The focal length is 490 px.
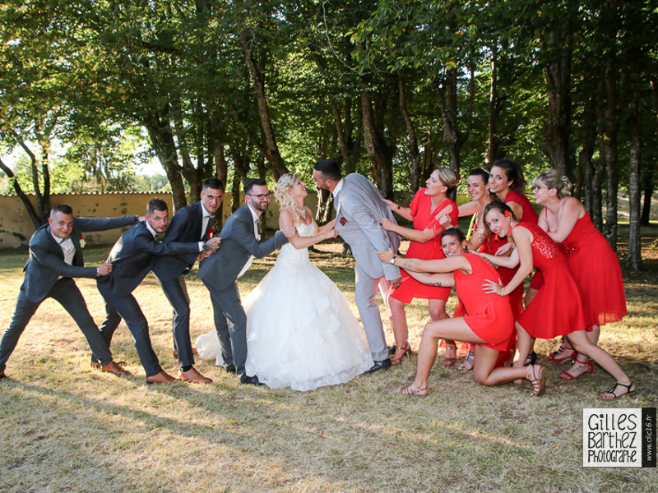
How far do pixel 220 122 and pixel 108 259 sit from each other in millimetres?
9527

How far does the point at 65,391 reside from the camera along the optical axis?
4.86 m

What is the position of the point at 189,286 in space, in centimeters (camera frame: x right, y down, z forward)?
(-300, 86, 1062)

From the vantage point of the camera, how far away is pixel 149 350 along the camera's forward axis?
4947 millimetres

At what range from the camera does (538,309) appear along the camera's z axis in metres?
4.36

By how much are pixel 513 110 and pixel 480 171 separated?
14.0 metres

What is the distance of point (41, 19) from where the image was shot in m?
12.0

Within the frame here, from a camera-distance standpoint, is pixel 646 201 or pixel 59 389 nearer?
pixel 59 389

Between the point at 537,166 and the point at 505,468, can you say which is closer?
the point at 505,468

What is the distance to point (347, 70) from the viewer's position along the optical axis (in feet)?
38.8

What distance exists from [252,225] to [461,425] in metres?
2.62

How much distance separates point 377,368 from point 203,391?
176 centimetres

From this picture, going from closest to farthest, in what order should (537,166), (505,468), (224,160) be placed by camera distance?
(505,468) < (224,160) < (537,166)

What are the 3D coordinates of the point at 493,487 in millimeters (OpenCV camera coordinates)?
(1039, 1521, 3117)

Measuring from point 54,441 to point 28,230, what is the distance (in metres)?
21.3

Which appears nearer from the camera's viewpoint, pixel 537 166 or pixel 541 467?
pixel 541 467

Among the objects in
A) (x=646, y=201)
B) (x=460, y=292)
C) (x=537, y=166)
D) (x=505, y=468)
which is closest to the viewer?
(x=505, y=468)

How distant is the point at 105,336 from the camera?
557 centimetres

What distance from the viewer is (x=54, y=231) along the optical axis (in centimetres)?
486

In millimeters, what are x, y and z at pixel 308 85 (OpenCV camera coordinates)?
(-520, -3977, 12217)

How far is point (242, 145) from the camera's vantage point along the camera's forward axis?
16459 mm

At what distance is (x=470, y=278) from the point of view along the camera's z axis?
4262 millimetres

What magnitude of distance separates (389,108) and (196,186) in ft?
21.4
